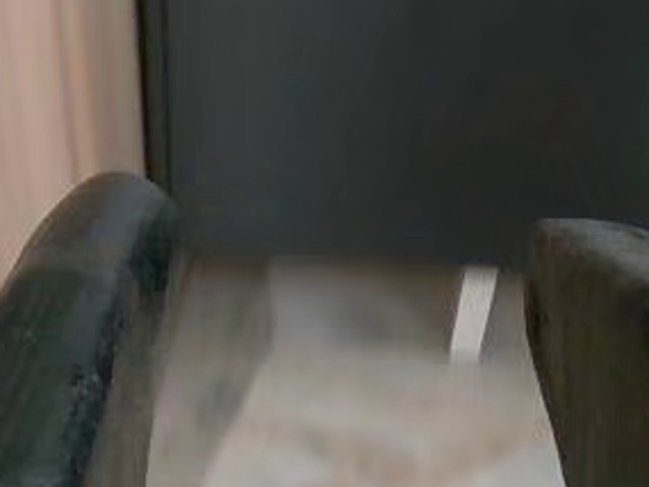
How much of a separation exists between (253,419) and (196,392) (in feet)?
0.26

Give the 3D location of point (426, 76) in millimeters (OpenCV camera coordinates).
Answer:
(93, -153, 840)

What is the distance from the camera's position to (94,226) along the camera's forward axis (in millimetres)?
83

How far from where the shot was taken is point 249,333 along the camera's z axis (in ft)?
3.91

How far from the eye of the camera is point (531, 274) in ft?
0.35

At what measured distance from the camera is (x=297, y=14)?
0.81 meters

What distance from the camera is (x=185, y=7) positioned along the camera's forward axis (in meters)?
0.80

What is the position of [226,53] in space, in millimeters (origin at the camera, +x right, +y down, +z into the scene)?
(-89, -173, 827)

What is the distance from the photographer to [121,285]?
0.07 m

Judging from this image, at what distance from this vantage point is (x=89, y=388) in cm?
6.4

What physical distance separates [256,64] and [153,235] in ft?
2.50

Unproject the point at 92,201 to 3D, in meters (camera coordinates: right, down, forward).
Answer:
(-0.023, -0.004, 0.091)

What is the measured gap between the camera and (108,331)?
69mm

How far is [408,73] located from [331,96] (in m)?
0.07

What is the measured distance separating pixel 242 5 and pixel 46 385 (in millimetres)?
770

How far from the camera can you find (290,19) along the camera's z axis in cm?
80.8
